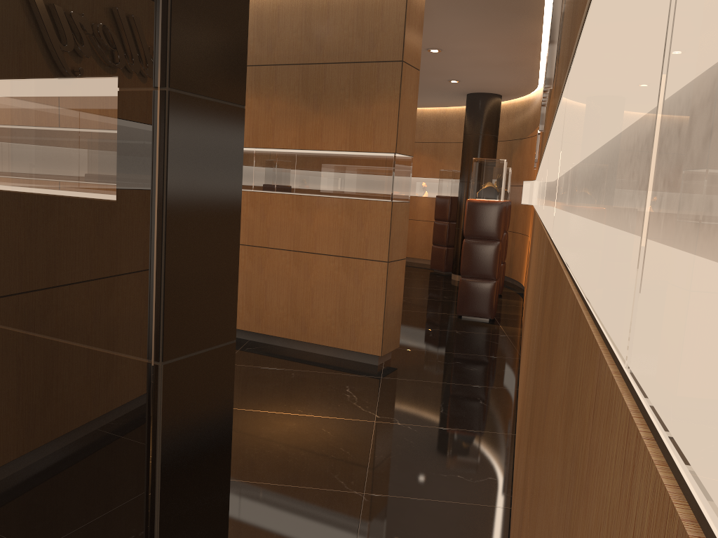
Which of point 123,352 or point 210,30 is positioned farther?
point 210,30

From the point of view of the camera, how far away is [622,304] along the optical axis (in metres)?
0.39

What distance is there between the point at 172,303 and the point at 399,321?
3800mm

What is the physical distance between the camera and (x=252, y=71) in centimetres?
573

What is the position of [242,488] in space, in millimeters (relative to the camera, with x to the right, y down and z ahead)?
(-587, 1112, 3147)

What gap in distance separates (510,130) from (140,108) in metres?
10.5

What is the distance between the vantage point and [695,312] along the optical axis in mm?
227

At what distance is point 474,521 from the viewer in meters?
2.97

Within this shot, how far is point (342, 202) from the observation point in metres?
5.45

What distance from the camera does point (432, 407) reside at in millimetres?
4518

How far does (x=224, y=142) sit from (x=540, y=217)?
5.86 feet

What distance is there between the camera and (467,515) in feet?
9.93

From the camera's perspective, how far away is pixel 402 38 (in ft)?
16.7

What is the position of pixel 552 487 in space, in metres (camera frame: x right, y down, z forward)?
(0.22, 0.25, 0.72)

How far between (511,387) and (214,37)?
392 centimetres

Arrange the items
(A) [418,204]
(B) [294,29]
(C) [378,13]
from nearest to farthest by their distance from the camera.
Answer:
(C) [378,13] < (B) [294,29] < (A) [418,204]

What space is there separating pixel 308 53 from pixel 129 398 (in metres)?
4.23

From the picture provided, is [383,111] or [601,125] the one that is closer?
[601,125]

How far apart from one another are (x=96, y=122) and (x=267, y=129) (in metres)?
4.15

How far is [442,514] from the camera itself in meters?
3.02

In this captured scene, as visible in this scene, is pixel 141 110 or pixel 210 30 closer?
pixel 141 110

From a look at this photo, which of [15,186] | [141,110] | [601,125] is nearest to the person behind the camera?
[601,125]

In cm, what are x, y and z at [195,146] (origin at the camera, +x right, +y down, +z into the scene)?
(-54, -41, 206)
